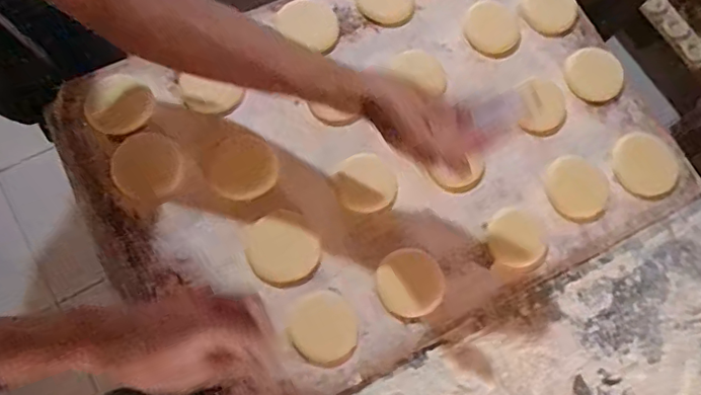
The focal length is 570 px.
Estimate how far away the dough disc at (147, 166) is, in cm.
59.9
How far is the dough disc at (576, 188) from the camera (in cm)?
62.6
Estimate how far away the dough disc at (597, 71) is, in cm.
67.9
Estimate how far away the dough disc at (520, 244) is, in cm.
60.7
